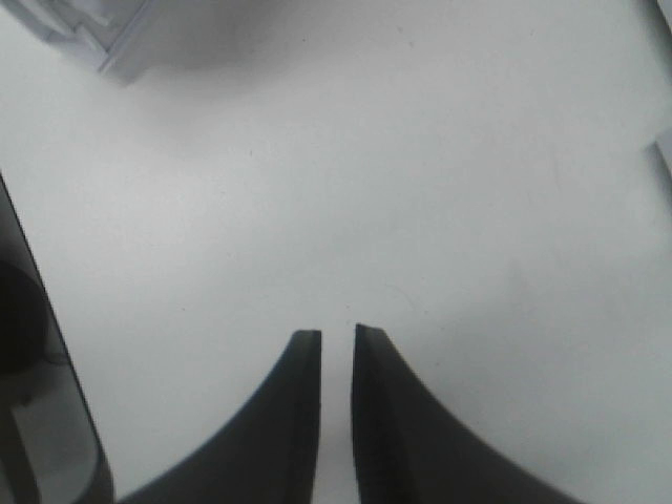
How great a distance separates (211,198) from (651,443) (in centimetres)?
26.6

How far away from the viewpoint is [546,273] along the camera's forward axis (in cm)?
28.2

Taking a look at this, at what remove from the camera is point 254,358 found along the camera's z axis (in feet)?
0.862

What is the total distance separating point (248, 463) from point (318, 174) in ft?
0.707

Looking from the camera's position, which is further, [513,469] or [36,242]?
[36,242]

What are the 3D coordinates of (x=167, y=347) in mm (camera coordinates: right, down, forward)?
(-83, 57, 259)

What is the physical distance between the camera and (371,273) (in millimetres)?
273

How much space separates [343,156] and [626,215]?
0.519 feet

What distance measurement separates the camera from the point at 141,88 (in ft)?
0.889

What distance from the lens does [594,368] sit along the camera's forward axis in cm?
28.1

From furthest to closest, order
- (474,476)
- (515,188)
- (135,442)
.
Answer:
(515,188), (135,442), (474,476)

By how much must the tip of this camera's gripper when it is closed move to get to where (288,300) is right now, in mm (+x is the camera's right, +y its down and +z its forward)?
(-25, 4, 147)

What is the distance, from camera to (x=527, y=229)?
0.930ft

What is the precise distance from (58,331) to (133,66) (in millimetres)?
137

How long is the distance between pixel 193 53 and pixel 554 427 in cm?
27.2

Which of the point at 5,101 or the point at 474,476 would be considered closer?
the point at 474,476

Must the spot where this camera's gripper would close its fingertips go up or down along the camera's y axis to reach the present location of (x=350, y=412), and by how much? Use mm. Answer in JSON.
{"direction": "down", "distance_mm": 60}

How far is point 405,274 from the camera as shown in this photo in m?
0.274

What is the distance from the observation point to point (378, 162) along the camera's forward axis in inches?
10.96

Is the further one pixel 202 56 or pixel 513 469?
pixel 202 56

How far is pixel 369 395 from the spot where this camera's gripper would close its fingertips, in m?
0.027

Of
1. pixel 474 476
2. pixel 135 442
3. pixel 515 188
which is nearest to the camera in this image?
pixel 474 476

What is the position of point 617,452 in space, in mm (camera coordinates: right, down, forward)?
(149, 116, 279)

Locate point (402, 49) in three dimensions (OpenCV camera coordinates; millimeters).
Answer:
(36, -98, 285)

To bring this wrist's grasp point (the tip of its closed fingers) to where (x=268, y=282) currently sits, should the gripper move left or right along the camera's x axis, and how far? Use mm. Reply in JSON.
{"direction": "left", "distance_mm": 35}

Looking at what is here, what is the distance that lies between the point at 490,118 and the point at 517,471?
24.6cm

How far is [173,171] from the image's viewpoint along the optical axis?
26.8cm
